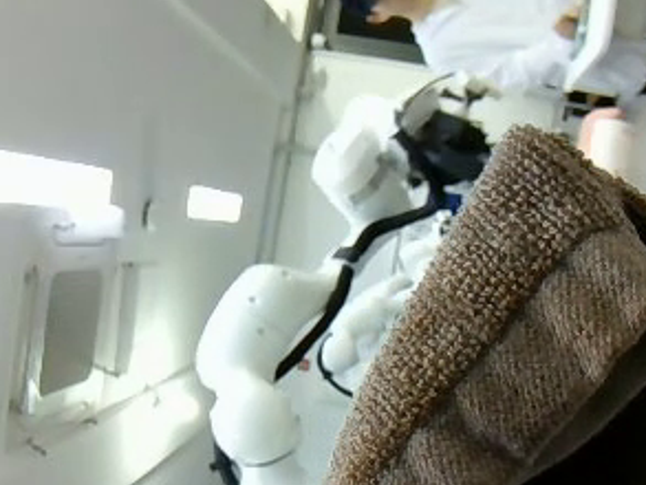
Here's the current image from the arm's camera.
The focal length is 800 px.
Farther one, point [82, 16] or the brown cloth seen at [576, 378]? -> point [82, 16]
